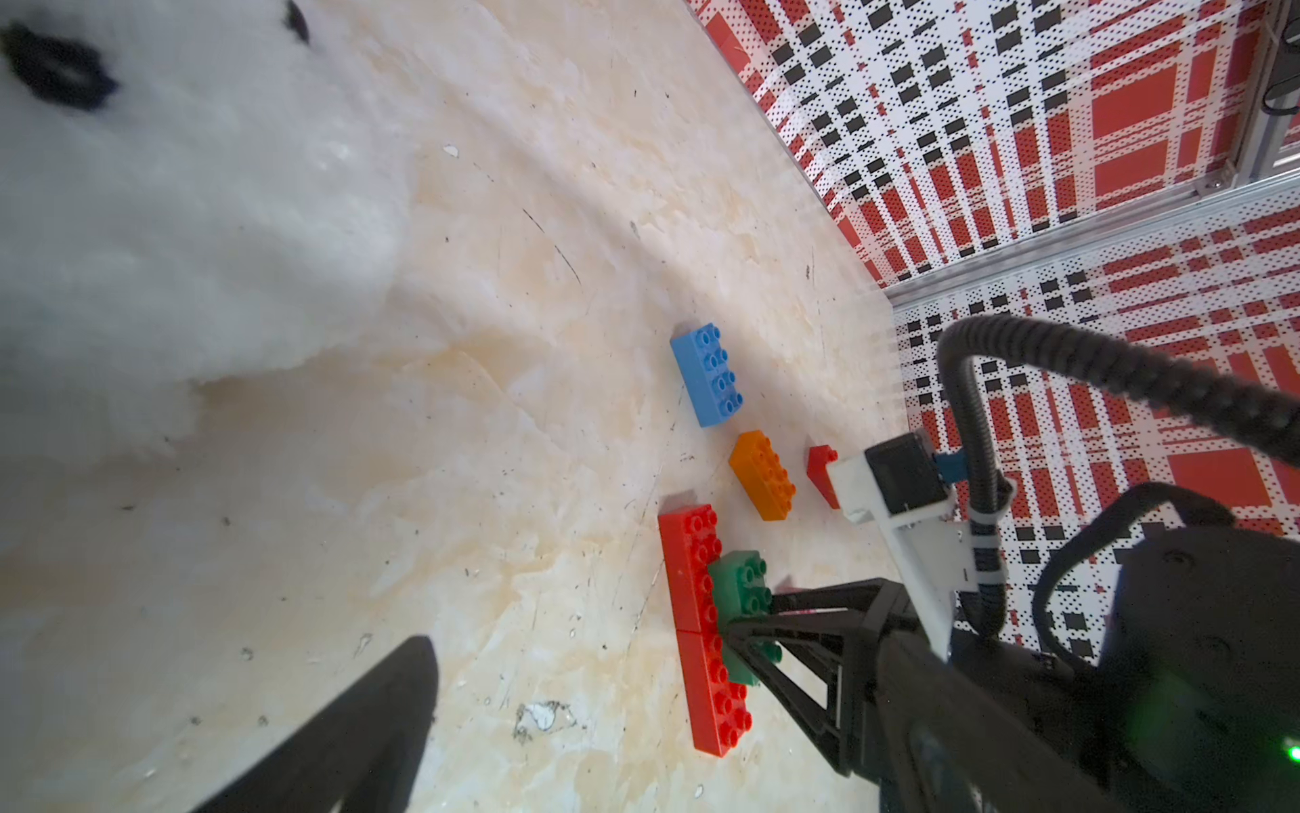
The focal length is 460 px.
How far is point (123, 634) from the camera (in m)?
0.12
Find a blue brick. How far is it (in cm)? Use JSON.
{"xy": [701, 357], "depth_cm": 31.7}
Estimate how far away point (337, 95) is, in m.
0.11
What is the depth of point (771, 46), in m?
0.55
